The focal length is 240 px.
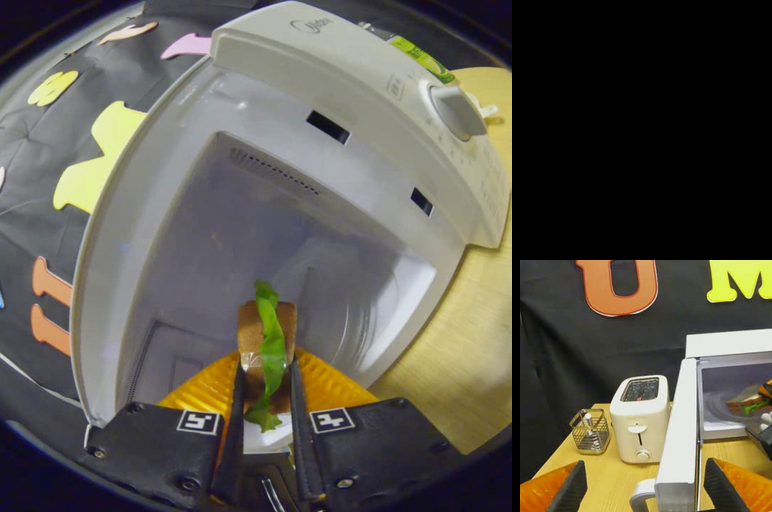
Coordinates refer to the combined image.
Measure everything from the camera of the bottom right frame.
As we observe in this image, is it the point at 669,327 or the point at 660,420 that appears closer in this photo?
the point at 660,420

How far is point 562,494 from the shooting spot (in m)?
0.105

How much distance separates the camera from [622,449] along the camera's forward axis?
504 millimetres

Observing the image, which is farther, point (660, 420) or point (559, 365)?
point (559, 365)

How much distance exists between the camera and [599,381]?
2.908ft

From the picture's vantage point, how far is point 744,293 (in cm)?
75.8

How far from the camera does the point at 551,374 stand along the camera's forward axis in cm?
88.2

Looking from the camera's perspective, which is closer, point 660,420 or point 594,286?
point 660,420

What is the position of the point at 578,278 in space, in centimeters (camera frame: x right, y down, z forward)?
(-25.5, -44.5, 75.8)

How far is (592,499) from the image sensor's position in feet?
1.337

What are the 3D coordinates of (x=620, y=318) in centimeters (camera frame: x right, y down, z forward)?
(-9.2, -27.5, 80.7)

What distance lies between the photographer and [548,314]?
791mm

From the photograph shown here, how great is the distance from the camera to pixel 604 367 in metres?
0.861

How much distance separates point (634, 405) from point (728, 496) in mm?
378

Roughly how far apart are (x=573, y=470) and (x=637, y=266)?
820 millimetres

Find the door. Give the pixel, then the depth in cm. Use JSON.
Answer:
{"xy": [677, 449], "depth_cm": 19.5}

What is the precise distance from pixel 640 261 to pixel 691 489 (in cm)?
83.5

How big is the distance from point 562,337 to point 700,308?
522 mm
